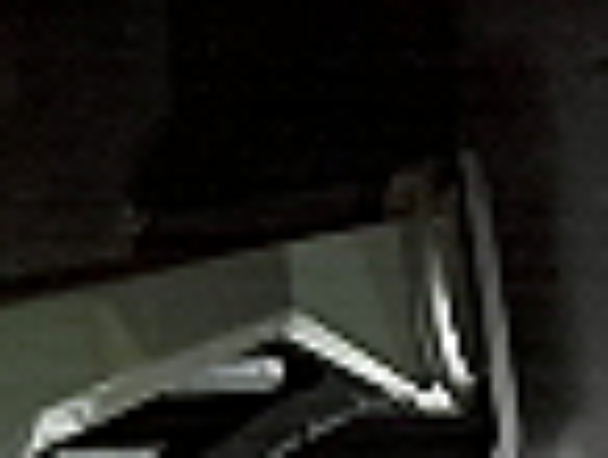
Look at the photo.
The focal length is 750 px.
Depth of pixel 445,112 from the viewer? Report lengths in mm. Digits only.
408
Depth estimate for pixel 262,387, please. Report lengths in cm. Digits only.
30.3
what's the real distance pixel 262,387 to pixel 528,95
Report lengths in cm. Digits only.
20.9
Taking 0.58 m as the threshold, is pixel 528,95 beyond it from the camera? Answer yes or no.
No.
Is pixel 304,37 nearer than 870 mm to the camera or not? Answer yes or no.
Yes.
